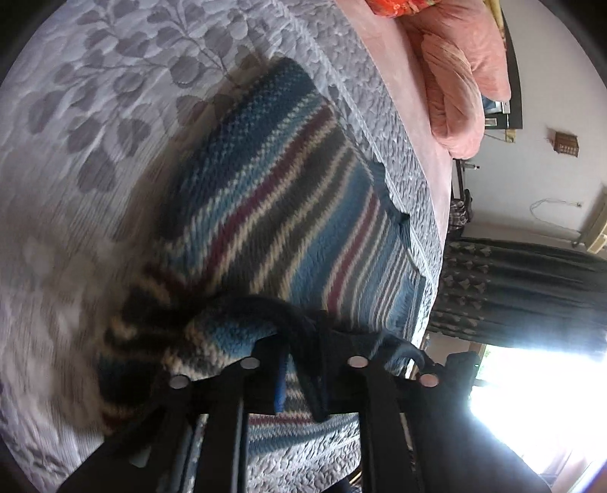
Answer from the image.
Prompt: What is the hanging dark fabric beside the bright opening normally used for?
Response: It is a curtain, used to block light and give privacy.

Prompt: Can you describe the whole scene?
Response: A striped knitted garment lies partly folded on a bed with a pale, quilted cover, and dark gripper parts reach in from the bottom. Pink pillows or cushions are at the top of the view. A dark curtain hangs beside a bright opening on the right.

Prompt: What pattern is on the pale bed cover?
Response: It has a pattern of leaves on branching stems.

Prompt: ok so the surface at column 152, row 341 and the surface at column 453, row 213, which one is further away from the camera in this shot
Format: JSON
Response: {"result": "surface at column 453, row 213"}

Prompt: In terms of depth, which comes first from the camera: the striped sweater at column 288, row 197 or the surface at column 478, row 112? Format: JSON
Response: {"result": "striped sweater at column 288, row 197"}

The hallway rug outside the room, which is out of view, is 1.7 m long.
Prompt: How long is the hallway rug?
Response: 1.7 m

